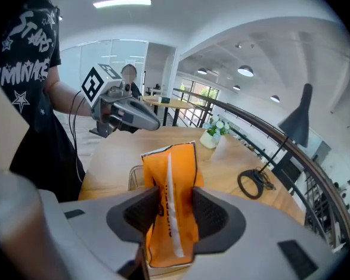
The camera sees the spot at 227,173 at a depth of 37.2 centimeters.
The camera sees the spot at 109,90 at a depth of 14.5 centimeters.
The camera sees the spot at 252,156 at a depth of 53.8 centimeters.
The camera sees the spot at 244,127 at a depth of 547.3 centimeters.
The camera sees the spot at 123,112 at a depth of 16.2 centimeters.
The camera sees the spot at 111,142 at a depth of 39.1 centimeters.
